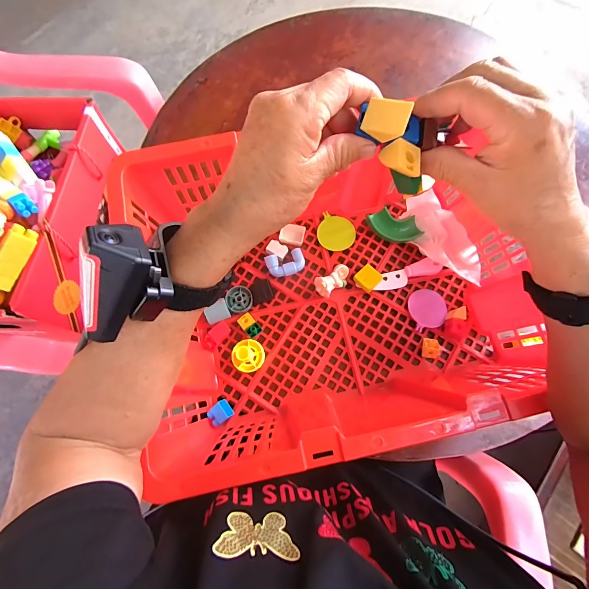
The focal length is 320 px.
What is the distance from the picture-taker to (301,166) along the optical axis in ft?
0.612

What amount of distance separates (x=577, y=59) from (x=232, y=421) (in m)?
1.795

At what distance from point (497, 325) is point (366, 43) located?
21.95 inches

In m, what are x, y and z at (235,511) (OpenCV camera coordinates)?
(-0.046, 0.167, 0.245)

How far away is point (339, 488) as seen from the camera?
301 mm

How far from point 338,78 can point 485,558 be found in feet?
1.139

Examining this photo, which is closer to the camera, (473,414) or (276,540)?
(276,540)

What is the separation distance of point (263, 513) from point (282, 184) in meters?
0.243

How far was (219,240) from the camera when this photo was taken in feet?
0.656

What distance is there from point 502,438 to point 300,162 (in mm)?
443

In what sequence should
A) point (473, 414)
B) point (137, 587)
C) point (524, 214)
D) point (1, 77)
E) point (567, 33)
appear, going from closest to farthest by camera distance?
point (137, 587) → point (524, 214) → point (473, 414) → point (1, 77) → point (567, 33)

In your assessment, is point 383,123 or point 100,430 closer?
point 383,123

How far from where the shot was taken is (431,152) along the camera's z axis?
0.211m

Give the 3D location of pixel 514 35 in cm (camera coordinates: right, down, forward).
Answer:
(83.1, -97.7, 120.1)

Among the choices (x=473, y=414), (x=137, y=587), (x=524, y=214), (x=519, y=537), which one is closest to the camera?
(x=137, y=587)

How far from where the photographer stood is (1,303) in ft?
1.363

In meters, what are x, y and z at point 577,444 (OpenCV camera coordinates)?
(0.234, 0.124, 0.265)

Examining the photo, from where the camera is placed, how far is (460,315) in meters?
0.446

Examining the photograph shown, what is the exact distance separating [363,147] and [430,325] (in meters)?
0.320

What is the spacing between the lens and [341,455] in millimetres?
275

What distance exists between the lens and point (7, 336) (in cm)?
41.6

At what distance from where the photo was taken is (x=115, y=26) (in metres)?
1.159

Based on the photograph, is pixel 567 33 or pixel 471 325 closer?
pixel 471 325
